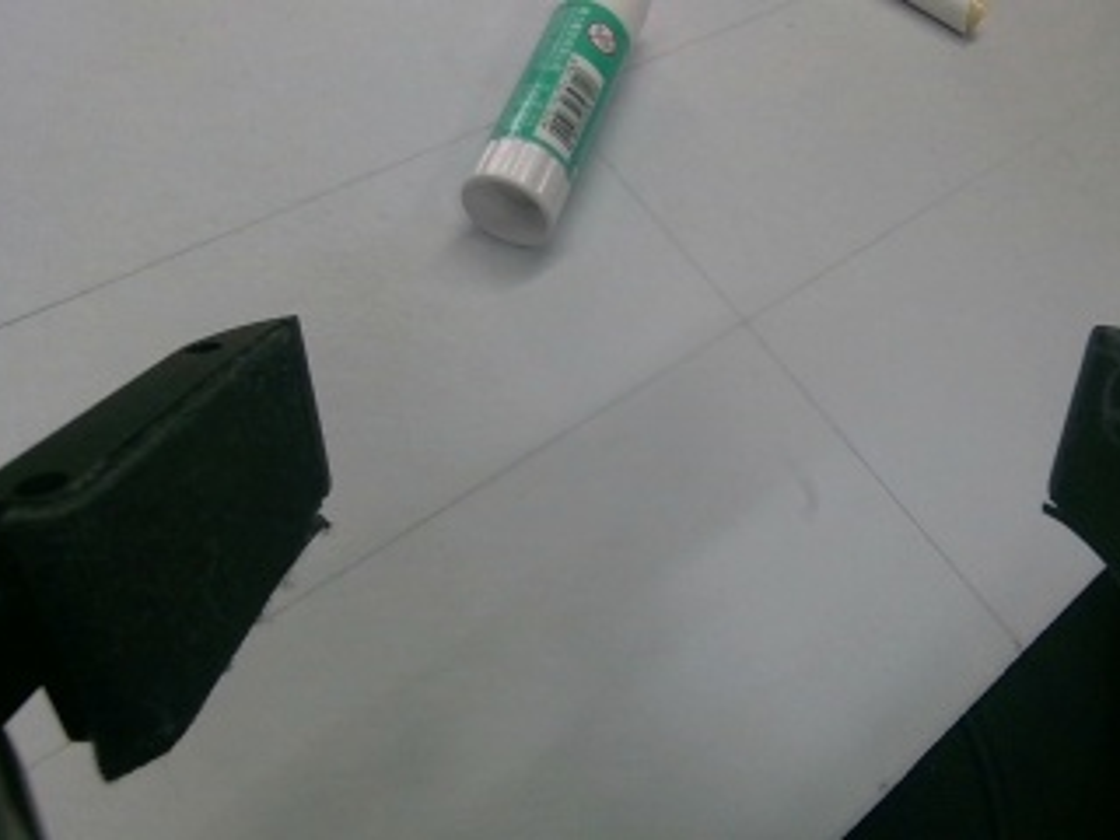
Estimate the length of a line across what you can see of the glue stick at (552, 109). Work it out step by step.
Physical size ≈ 2.3 cm
Edges: (513, 92), (593, 128)
Apparent size = √((593 − 513)² + (128 − 92)²) = 88 px
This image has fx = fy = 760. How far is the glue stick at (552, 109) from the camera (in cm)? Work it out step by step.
Distance from the camera = focal length × physical size ÷ apparent size = 760 × 2.3 ÷ 88 = 19.9 cm
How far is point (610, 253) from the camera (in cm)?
21.0
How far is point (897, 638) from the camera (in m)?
0.179
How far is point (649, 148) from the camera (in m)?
0.228
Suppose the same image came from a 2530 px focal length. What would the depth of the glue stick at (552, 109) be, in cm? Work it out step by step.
Distance from the camera = focal length × physical size ÷ apparent size = 2530 × 2.3 ÷ 88 = 66.1 cm
